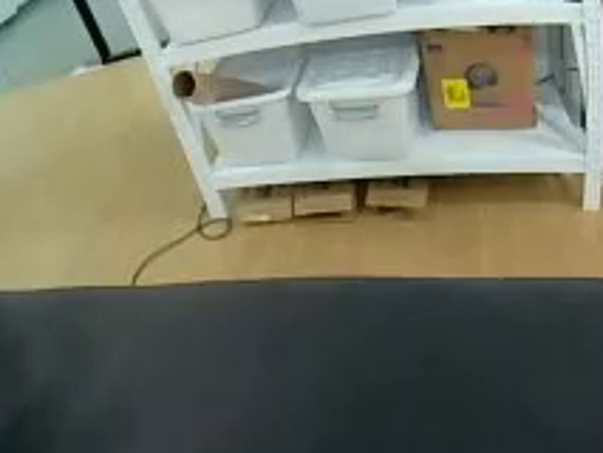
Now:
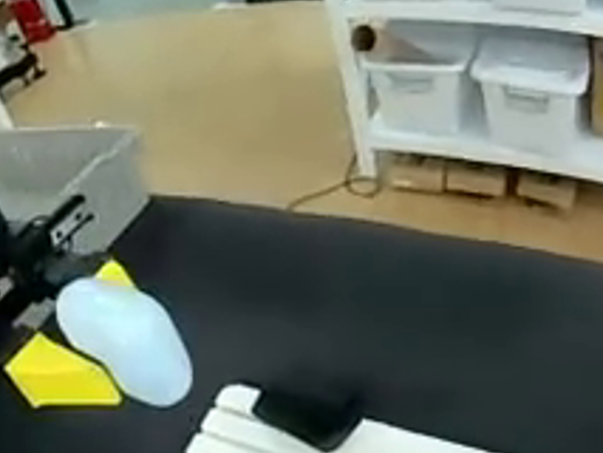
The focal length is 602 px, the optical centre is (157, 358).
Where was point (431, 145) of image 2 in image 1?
[274, 175]
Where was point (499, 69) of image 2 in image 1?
[324, 86]
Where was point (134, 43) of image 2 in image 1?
[0, 122]
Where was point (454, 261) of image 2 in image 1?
[143, 312]
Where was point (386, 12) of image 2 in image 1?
[203, 55]
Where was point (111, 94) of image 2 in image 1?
out of view
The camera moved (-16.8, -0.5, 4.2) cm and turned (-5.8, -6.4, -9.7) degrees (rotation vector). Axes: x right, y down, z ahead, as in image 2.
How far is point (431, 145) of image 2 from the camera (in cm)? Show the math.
Same point in image 1: (274, 175)
Lens distortion: too large to triangulate
Depth ≈ 150.4 cm
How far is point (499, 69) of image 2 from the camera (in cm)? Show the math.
Same point in image 1: (324, 86)
Lens distortion: too large to triangulate
Depth ≈ 121.4 cm
